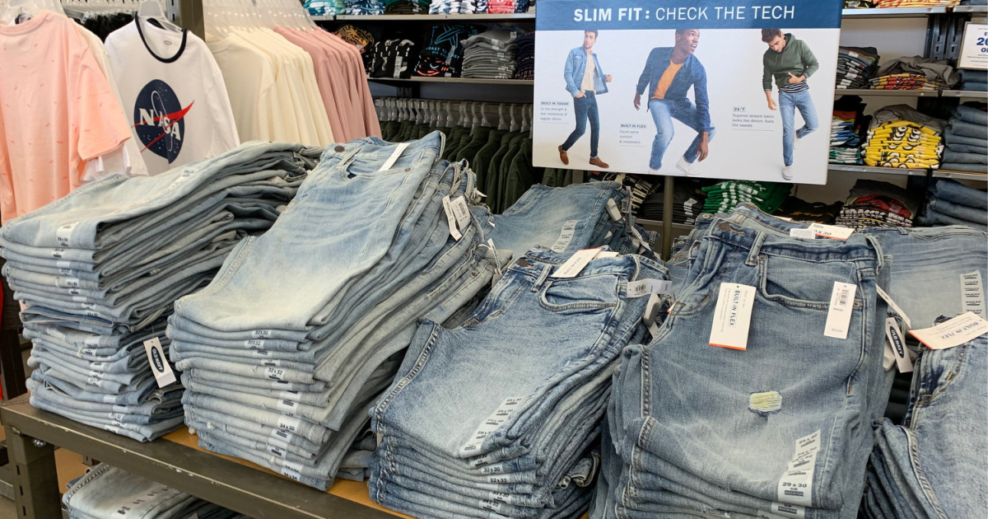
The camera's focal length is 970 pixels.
Is the white nasa t-shirt at (171, 95) nearer to the camera than the old navy brand tag at (732, 316), or the other way round?
Answer:
The old navy brand tag.
the folded shirt stack at (878, 206) further than 7 m from cam
(Y/N)
Answer:
N.
Need depth of the spot at pixel (584, 441) from the camera.
Answer:
1.74 m.
What is the Euclidean distance between the spot at pixel (975, 371) and the old navy brand tag at (732, 316)?
Answer:
0.42 m.
